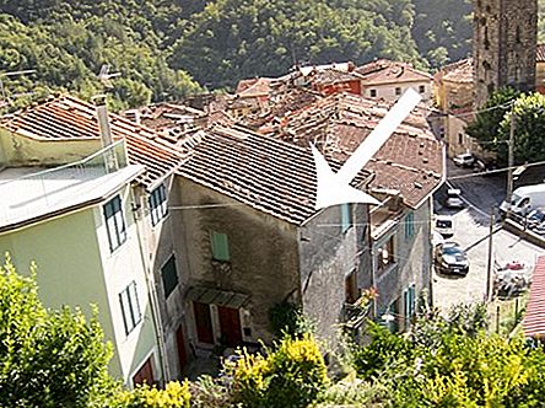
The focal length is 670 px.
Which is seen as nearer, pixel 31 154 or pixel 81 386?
pixel 81 386

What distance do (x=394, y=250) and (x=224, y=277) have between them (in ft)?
22.1

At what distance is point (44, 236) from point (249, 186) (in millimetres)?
6023

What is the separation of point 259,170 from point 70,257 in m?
6.62

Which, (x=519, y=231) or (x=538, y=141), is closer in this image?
(x=519, y=231)

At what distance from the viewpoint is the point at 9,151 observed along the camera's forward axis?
57.1 feet

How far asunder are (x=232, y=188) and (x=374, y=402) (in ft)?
23.7

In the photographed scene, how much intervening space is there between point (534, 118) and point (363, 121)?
21583 mm

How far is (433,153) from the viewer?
87.0 feet

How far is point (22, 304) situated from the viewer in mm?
10606

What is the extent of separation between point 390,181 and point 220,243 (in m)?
7.49

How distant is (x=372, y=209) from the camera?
835 inches

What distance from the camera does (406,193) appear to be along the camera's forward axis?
72.9 ft

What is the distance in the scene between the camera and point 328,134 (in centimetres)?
2621

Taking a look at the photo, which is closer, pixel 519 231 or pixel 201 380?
pixel 201 380

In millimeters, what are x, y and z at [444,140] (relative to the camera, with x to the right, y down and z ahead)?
(16147, -5915, 62935)

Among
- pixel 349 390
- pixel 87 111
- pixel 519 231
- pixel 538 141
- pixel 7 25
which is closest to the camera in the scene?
pixel 349 390

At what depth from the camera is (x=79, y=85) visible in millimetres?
79118

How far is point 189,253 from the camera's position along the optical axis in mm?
18881

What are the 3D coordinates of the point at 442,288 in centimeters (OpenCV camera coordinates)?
(832, 412, 3274)

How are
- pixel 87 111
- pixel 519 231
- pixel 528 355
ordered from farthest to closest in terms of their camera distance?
pixel 519 231
pixel 87 111
pixel 528 355

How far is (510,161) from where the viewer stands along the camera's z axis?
4311cm

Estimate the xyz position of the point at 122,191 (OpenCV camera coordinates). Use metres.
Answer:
(-3.46, -0.30, 15.40)
